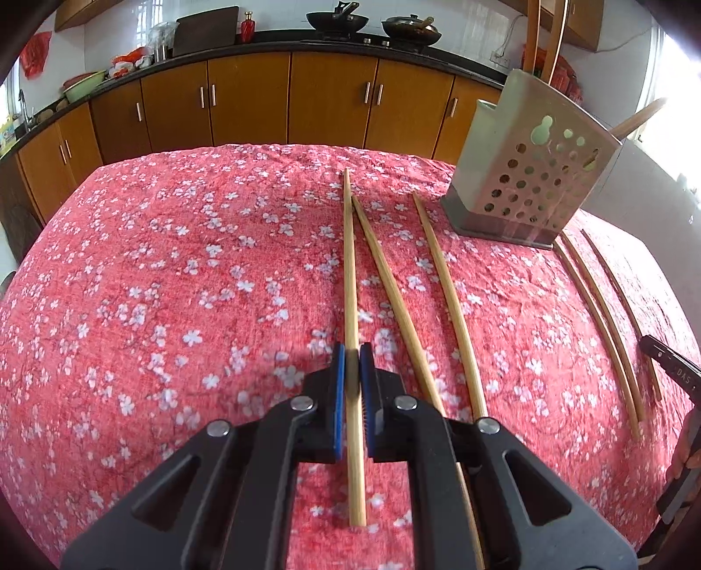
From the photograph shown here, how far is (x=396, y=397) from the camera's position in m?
0.081

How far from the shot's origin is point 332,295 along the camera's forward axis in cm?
15.4

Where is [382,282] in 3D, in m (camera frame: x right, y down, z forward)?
(0.020, -0.002, 0.163)

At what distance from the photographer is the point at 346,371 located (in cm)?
12.1

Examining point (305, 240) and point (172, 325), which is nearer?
point (172, 325)

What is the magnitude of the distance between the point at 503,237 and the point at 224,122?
4.276 feet

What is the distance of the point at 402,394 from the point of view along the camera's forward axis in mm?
87

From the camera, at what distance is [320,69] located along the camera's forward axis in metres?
0.883

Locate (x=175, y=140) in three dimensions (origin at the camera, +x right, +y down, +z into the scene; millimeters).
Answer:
(-882, -734, 1003)

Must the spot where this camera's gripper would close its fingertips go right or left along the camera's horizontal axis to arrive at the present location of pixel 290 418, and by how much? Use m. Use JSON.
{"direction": "left", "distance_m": 0.017}

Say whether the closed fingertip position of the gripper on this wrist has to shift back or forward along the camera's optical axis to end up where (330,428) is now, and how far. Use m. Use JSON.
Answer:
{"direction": "back", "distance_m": 0.059}

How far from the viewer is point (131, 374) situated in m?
0.102

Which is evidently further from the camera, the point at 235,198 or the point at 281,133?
the point at 281,133

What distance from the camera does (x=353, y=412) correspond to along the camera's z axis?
11.0 cm

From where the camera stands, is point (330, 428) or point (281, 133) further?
point (281, 133)

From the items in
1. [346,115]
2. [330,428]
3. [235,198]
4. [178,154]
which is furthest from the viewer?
[346,115]

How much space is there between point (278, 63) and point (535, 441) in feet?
4.372

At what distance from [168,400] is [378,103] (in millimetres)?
1322

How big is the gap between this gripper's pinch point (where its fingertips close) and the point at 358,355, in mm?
6

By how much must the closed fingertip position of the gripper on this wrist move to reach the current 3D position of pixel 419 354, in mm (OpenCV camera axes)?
(36, 0, 1)

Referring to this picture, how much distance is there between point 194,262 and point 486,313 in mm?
194

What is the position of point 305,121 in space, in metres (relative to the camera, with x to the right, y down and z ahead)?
(-0.208, -0.772, 1.081)

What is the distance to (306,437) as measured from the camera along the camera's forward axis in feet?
0.226

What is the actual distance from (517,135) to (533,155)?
0.025 m

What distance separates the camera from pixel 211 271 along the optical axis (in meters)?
0.152

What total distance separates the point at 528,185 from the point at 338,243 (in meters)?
0.158

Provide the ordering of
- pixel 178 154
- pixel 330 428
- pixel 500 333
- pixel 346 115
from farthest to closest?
1. pixel 346 115
2. pixel 178 154
3. pixel 500 333
4. pixel 330 428
